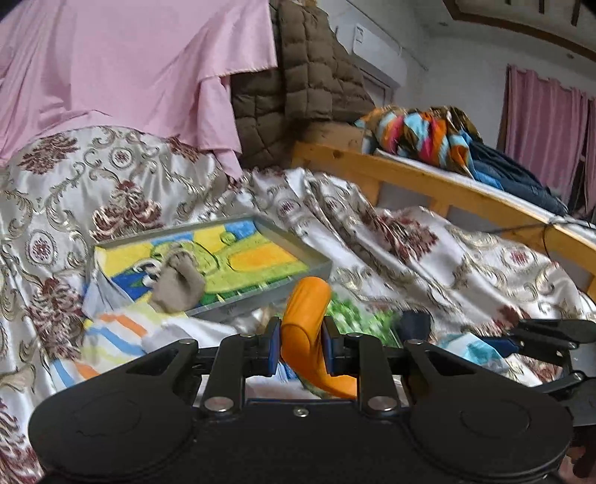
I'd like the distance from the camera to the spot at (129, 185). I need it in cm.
48.1

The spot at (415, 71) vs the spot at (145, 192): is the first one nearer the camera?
No

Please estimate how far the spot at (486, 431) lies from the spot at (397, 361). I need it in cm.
4.7

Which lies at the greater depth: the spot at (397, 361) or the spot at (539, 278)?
spot at (539, 278)

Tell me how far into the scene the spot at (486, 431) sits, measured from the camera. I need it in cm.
4.2

